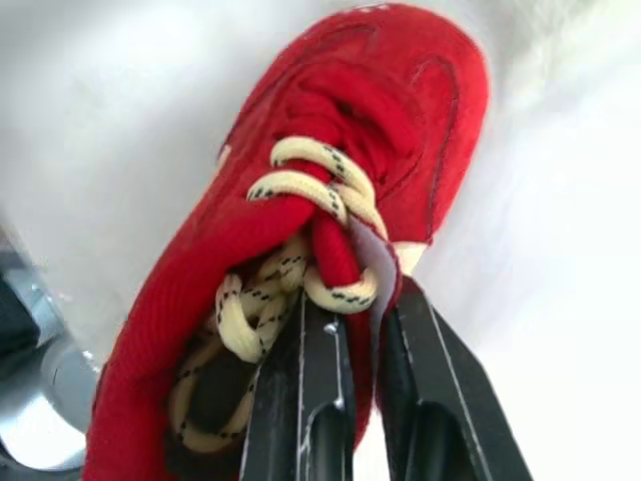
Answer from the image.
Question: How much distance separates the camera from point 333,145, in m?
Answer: About 0.081 metres from the camera.

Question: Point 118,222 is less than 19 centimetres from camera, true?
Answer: Yes

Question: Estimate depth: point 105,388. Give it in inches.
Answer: 2.7 inches.

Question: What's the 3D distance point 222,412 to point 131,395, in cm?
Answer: About 1.7 centimetres, straight-line.

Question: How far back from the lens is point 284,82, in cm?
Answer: About 9.3 centimetres.

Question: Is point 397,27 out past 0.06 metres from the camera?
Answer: Yes

